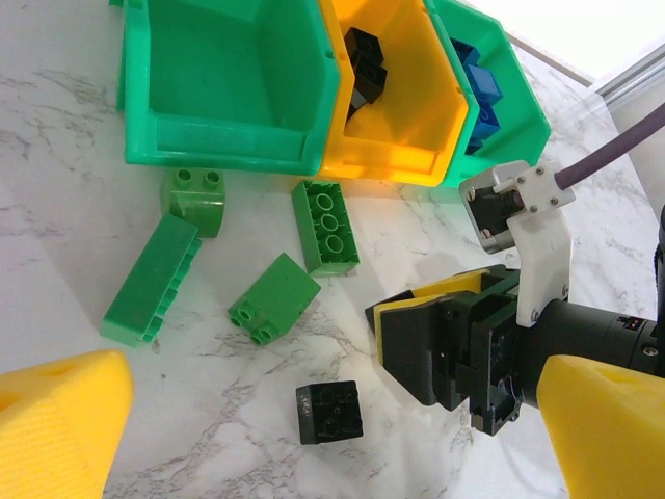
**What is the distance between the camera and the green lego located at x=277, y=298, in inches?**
8.9 in

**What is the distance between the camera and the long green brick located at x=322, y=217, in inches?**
10.9 in

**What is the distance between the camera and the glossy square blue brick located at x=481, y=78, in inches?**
15.0 in

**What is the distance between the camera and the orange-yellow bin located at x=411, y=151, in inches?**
12.5 in

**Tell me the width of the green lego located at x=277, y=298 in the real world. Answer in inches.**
1.2 in

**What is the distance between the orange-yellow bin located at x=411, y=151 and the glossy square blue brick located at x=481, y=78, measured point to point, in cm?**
13.3 cm

